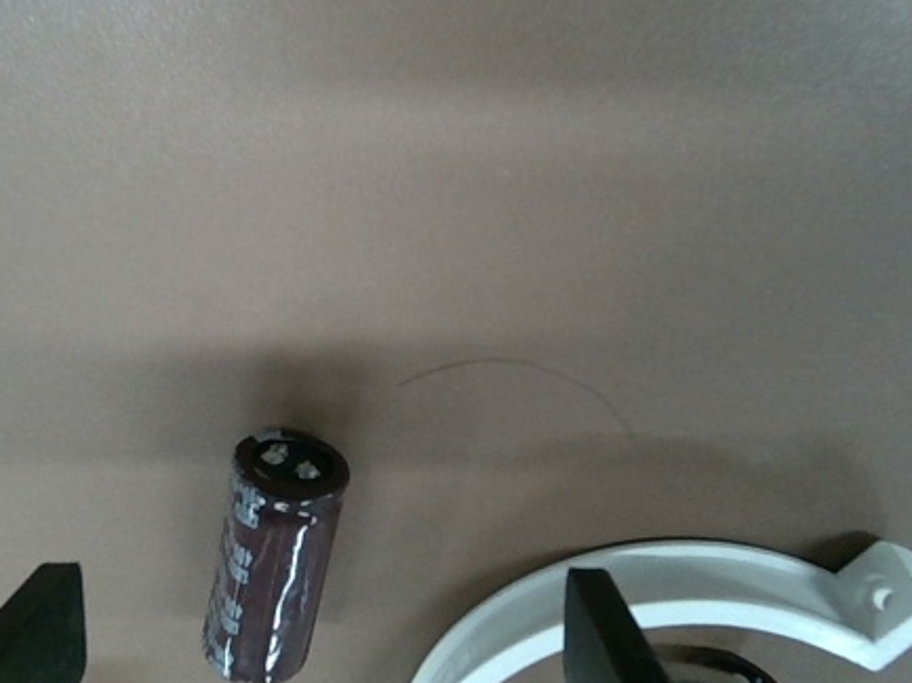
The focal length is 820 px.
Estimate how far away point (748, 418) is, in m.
0.212
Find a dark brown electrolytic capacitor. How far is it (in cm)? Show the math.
Location: (274, 555)
Edges: (219, 545), (328, 571)
Apparent size = sqrt((328 - 219)^2 + (571 - 545)^2) = 112 px
True size: about 2.8 cm
Distance = focal length * true size / apparent size = 820 * 2.8 / 112 = 20.5 cm
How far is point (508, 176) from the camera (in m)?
0.193
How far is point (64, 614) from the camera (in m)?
0.143
